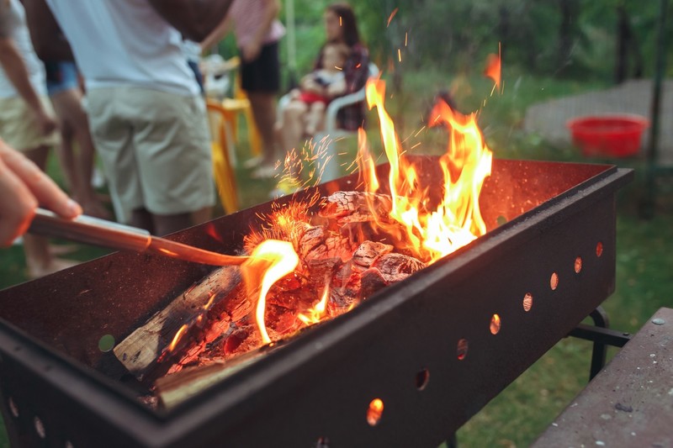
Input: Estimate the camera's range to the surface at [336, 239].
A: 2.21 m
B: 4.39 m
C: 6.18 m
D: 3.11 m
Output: A: 2.21 m
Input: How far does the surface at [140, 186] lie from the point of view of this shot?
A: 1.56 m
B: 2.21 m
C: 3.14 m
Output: C: 3.14 m
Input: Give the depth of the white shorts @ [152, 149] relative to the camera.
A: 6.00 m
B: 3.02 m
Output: B: 3.02 m
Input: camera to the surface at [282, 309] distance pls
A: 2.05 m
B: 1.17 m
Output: A: 2.05 m
